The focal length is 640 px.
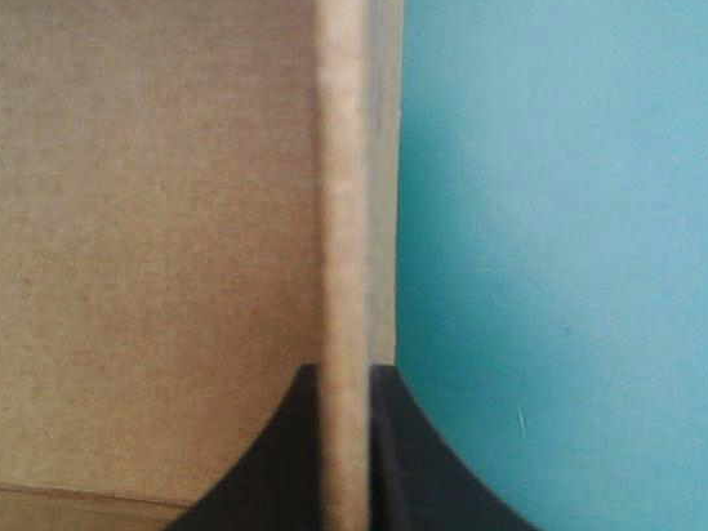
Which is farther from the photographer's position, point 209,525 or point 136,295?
point 136,295

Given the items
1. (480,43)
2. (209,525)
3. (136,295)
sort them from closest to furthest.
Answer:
(209,525) → (136,295) → (480,43)

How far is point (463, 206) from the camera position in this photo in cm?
25.4

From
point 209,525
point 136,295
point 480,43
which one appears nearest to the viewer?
point 209,525

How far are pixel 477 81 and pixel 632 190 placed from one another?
0.07 metres

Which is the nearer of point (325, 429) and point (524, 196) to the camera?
point (325, 429)

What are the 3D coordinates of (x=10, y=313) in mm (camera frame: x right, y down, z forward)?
(-105, 15, 196)

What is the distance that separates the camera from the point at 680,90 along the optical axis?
240mm

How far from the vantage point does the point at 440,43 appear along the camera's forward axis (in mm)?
257

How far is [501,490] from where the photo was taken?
0.25 m

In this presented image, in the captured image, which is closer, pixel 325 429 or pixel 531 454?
pixel 325 429

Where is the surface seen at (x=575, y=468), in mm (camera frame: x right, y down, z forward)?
(82, 75, 243)

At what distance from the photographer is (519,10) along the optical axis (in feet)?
0.82

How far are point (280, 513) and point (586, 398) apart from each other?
0.20m

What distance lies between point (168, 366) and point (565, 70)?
7.18 inches

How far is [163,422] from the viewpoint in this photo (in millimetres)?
192

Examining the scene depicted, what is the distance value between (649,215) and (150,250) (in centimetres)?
17.8

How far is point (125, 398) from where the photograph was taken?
0.19 m

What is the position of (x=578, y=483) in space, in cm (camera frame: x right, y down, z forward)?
(8.3, 8.1, 24.2)

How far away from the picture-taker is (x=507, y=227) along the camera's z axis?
25.0 centimetres

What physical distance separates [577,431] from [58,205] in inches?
7.70

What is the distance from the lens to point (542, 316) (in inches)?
9.72

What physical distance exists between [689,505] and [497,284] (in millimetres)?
102
